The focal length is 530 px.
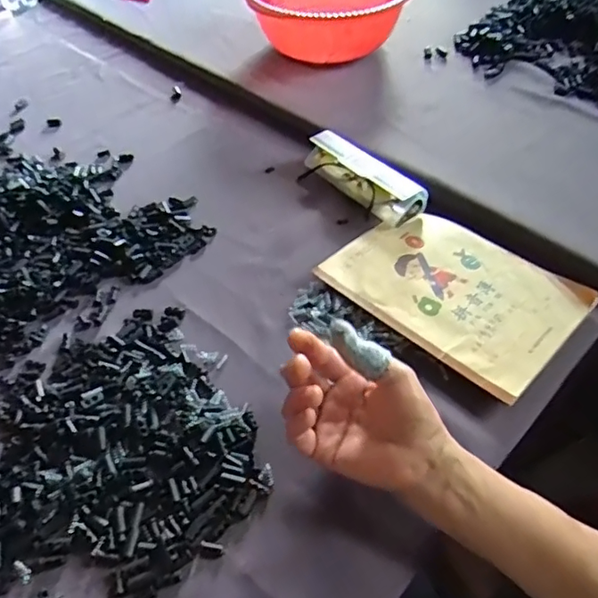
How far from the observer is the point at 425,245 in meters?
0.53

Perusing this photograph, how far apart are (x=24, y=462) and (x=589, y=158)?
59.9cm

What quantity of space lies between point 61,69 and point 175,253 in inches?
19.37

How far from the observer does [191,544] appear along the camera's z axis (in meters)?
0.36

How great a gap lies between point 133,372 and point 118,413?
0.04 m

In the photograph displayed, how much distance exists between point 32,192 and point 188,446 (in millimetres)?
356

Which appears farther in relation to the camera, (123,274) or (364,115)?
(364,115)

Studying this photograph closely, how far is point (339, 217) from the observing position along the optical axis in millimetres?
569

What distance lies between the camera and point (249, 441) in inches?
16.01

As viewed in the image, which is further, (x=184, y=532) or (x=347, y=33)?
(x=347, y=33)

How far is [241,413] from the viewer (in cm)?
42.2

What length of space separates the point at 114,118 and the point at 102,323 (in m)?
0.37

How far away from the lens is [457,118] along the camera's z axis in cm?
64.2

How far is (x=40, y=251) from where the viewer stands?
55.3 cm

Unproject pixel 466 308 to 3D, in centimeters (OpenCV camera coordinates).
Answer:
(14.8, 0.9, 47.4)

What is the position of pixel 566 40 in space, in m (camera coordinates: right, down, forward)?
(0.385, -0.372, 0.772)

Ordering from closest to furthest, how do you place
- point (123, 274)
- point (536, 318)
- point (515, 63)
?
point (536, 318) < point (123, 274) < point (515, 63)

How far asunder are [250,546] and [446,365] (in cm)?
20.5

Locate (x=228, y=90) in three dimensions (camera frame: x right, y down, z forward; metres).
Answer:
(-0.099, -0.293, 0.752)

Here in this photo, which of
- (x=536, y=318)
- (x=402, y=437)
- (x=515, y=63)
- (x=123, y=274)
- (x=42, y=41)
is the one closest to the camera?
(x=402, y=437)

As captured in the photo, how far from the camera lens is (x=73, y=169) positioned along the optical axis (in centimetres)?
64.9

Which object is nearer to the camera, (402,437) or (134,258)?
(402,437)

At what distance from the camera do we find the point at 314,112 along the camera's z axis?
689 mm
